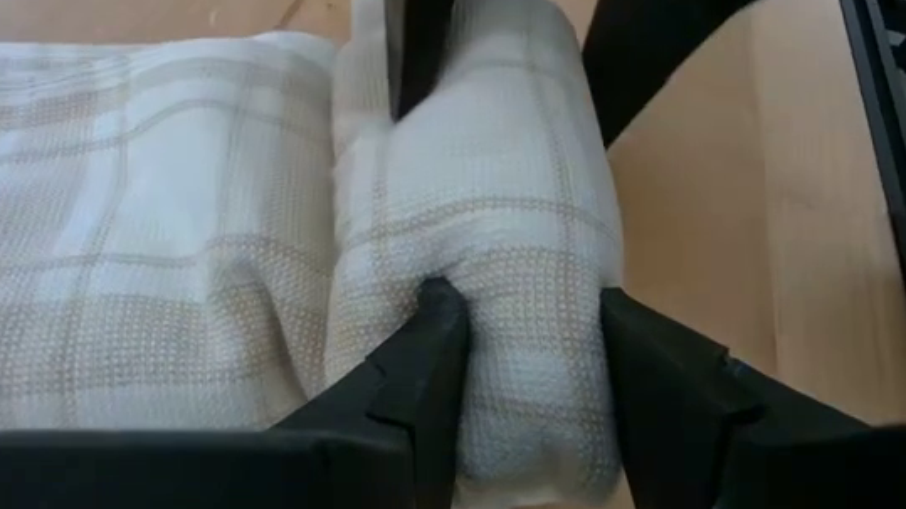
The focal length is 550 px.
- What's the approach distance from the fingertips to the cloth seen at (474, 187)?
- 1.1 cm
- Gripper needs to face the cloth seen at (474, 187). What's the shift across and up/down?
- left by 1.0 cm and up by 2.5 cm
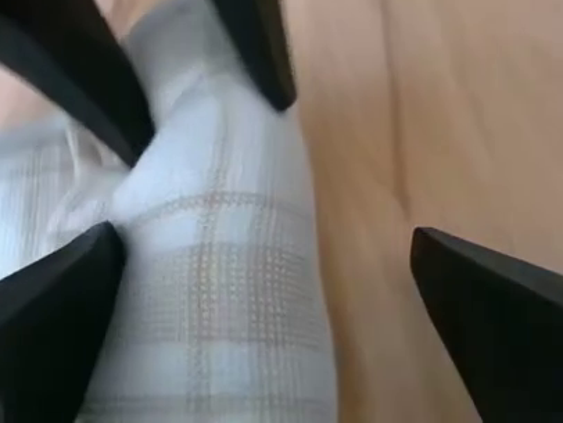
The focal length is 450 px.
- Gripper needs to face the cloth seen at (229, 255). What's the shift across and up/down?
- left by 0.9 cm and up by 0.8 cm
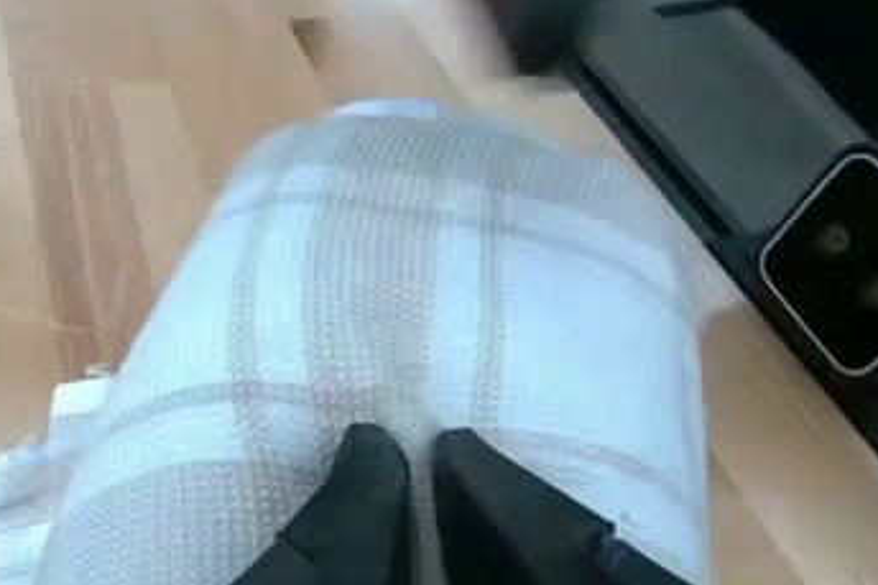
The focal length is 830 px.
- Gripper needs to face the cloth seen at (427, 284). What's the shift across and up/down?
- right by 0.2 cm and up by 2.3 cm
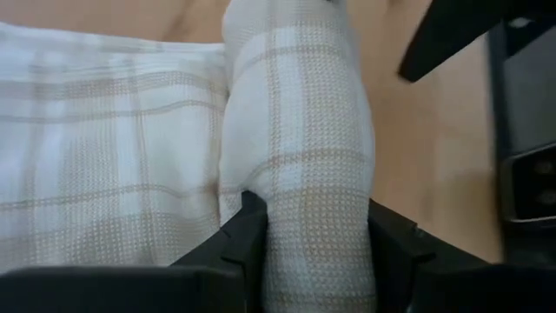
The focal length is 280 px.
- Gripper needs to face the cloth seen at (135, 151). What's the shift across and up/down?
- left by 8.0 cm and up by 1.3 cm
